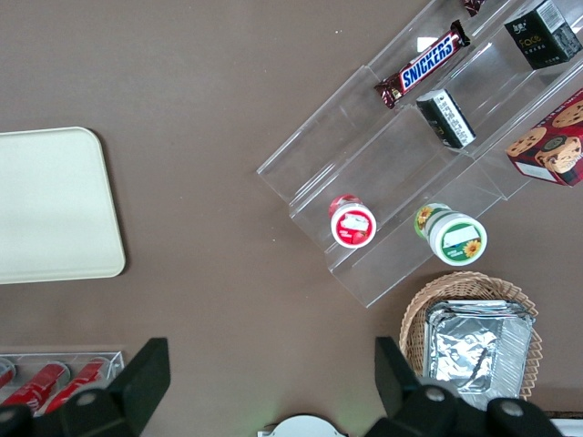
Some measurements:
hey which is further back, the point at [260, 306] or the point at [455, 57] Answer: The point at [260, 306].
Camera-to-point at [396, 227] range in m? Answer: Approx. 0.574 m.
What's the depth of the point at [370, 381] in this frame in m? Answer: Approx. 0.700 m.
What distance separates the point at [117, 321] from the camera in m? Answer: Approx. 0.669 m.
